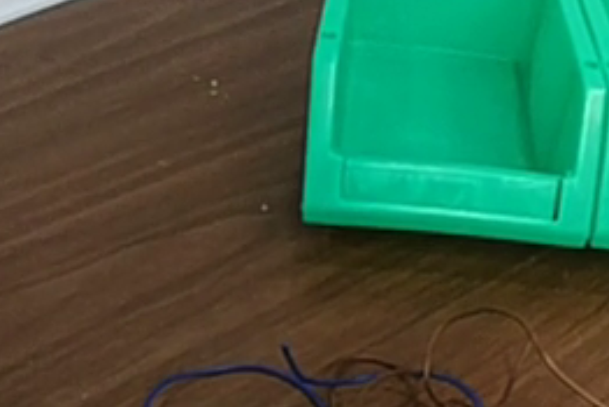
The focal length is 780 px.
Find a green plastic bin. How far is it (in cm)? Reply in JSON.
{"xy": [454, 112], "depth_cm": 40.4}
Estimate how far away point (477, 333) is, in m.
0.32
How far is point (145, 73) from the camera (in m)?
0.42
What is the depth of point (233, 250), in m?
0.34
